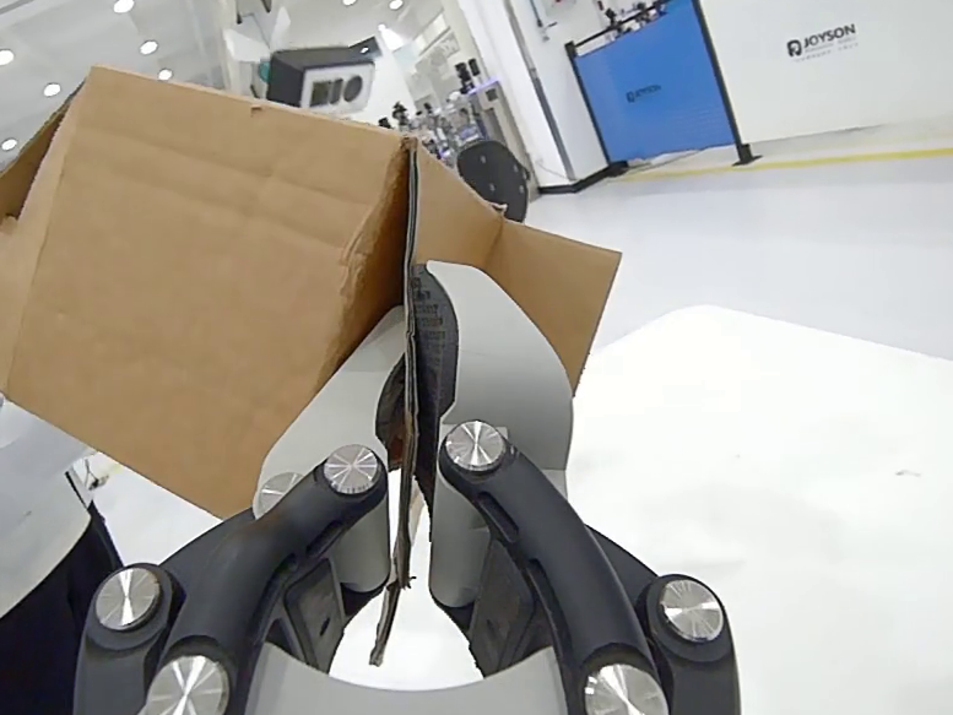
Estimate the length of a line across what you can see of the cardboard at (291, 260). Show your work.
Actual size ≈ 9.2 cm
Edge pixels: (165, 488), (367, 125)
Size in the image = √((367 − 165)² + (488 − 125)²) = 415 px
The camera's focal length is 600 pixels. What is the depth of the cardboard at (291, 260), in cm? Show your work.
Depth = focal length × actual size ÷ size in the image = 600 × 9.2 ÷ 415 = 13.3 cm
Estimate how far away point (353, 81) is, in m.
0.370
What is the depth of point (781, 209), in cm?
268.0
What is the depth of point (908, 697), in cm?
28.1
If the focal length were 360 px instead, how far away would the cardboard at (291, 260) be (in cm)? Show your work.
Depth = focal length × actual size ÷ size in the image = 360 × 9.2 ÷ 415 = 8.0 cm
